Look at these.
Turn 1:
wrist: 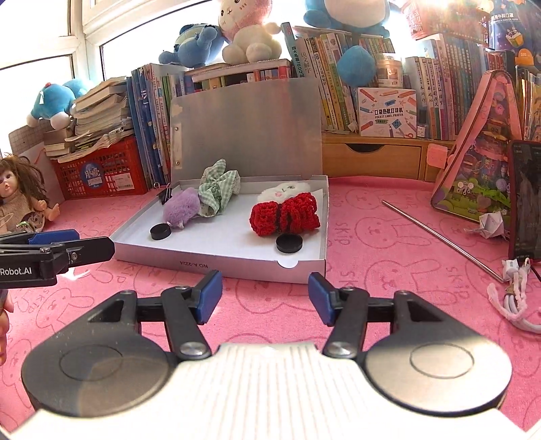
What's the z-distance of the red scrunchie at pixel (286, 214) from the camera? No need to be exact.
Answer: 12 inches.
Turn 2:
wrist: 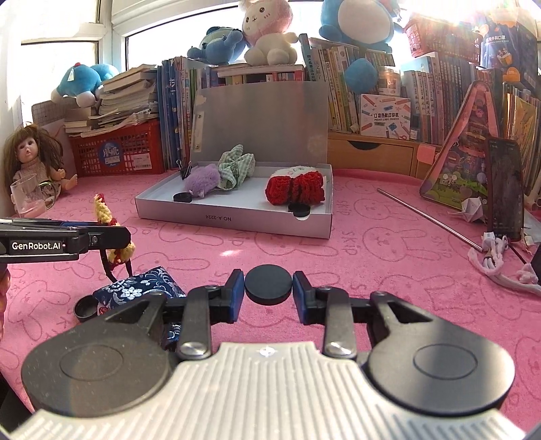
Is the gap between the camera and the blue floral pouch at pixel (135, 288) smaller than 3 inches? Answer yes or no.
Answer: No.
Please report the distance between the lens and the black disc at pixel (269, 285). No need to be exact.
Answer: 5 inches.
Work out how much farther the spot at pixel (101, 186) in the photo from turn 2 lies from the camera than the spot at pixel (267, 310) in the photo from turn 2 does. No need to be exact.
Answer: 13 inches.
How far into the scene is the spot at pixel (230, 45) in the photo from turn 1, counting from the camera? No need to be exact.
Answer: 18 inches.
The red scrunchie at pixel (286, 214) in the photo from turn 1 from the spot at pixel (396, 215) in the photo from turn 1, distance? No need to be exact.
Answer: 7 inches.
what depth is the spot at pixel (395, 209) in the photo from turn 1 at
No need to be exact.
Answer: 14 inches.
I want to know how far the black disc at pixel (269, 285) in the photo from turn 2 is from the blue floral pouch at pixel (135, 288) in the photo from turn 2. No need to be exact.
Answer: 5 inches.
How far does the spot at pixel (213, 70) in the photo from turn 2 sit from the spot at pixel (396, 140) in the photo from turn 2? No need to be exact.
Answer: 18 inches.
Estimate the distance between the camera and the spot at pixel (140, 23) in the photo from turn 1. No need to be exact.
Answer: 22 inches.
